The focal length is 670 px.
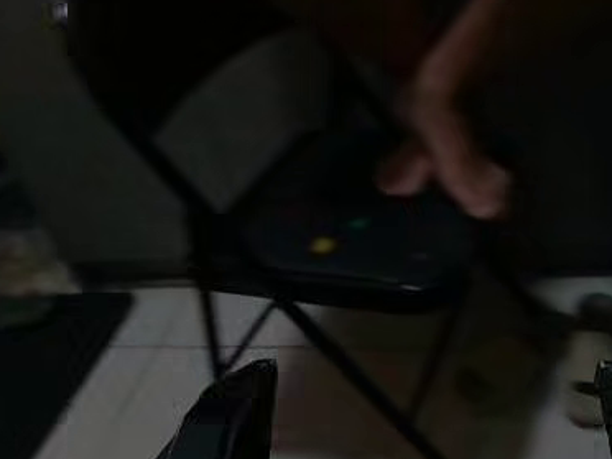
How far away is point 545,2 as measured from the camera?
0.658m

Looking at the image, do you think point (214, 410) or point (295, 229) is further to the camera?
point (295, 229)

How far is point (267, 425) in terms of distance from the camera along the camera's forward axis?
0.334ft

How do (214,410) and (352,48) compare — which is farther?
(352,48)

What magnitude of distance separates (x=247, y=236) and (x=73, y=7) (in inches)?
12.39

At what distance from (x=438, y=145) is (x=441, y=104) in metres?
0.049

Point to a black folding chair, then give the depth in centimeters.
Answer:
[333, 236], 82.2 centimeters

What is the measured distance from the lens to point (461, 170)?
2.633ft

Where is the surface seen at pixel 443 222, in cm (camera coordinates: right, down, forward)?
(16.5, -0.9, 79.3)

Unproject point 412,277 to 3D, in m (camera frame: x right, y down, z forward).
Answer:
(0.118, 0.052, 0.734)

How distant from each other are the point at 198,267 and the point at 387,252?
0.748 ft

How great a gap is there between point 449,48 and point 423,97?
6.9 cm

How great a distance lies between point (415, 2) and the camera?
2.628 feet

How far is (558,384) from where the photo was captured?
0.983 m

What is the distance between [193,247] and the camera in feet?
2.653

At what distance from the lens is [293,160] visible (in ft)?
3.218

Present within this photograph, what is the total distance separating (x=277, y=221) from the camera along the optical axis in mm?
869
